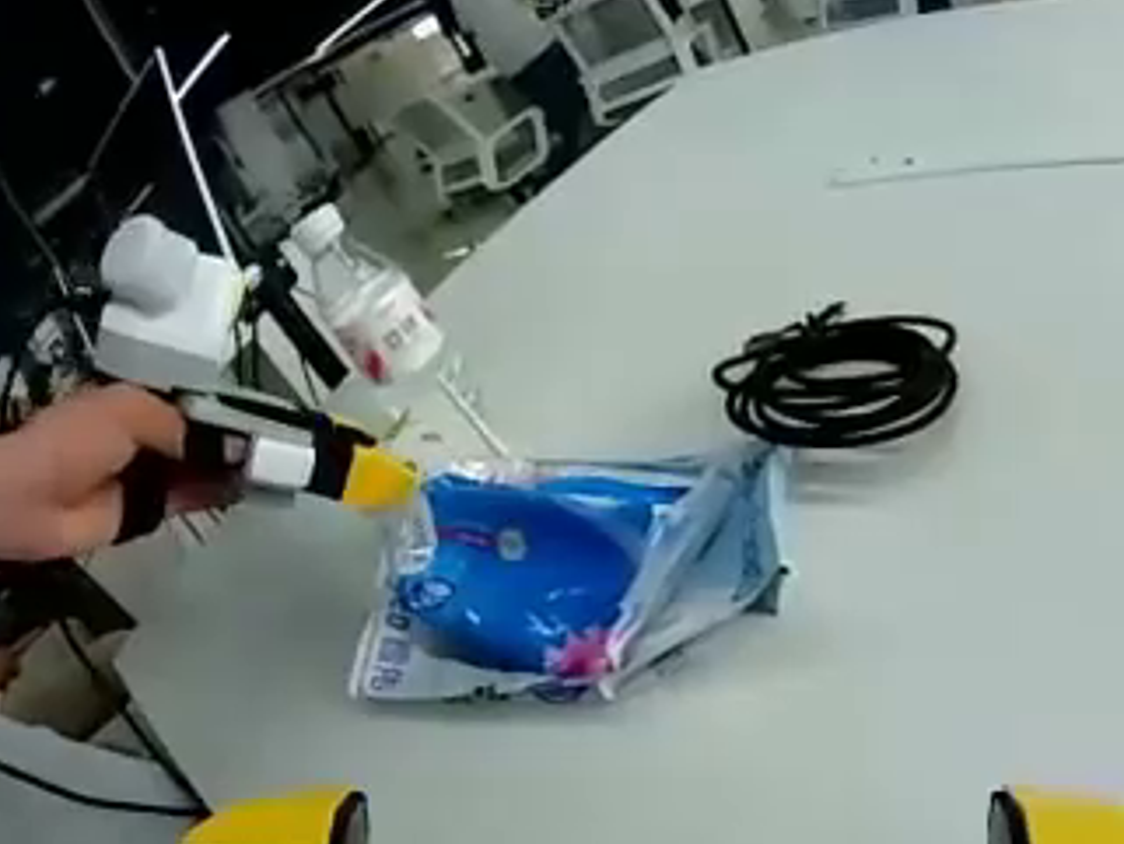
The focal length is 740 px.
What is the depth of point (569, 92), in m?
3.041
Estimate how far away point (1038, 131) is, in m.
0.463
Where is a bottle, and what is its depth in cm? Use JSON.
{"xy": [379, 316], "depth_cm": 41.4}
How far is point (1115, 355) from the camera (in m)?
0.278
